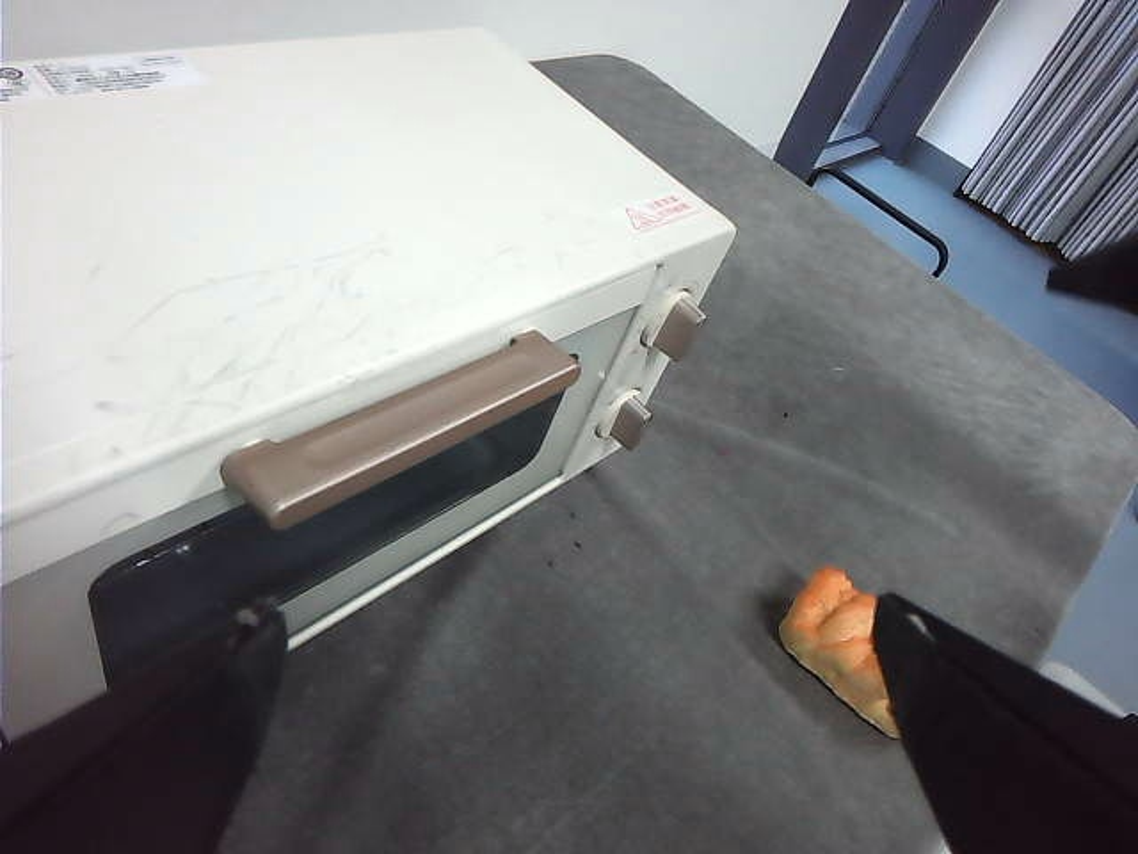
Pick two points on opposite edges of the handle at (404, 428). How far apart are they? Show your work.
True span ≈ 2.6 cm
Opposite edges: (391, 397), (418, 463)
Apparent span = √((418 − 391)² + (463 − 397)²) = 71 px
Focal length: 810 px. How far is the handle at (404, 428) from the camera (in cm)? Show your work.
Distance = focal length × true span ÷ apparent span = 810 × 2.6 ÷ 71 = 29.7 cm
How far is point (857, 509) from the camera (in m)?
0.61
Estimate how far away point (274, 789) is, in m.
0.36
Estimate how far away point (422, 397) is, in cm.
28.3
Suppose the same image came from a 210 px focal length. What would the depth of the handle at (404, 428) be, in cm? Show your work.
Distance = focal length × true span ÷ apparent span = 210 × 2.6 ÷ 71 = 7.7 cm
